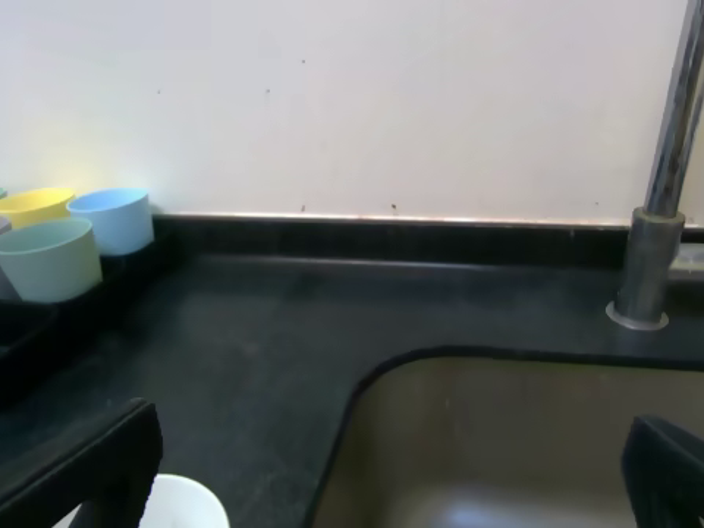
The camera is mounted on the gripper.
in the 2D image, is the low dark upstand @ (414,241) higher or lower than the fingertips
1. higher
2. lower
1
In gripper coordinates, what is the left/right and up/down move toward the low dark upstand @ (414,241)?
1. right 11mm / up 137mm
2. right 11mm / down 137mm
2
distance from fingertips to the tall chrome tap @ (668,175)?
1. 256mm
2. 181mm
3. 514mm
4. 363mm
4
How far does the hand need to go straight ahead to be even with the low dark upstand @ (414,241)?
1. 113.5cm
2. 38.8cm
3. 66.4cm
2
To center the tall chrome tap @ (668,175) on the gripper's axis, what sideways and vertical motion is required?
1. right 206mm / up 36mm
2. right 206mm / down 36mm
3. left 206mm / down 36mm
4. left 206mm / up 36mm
2
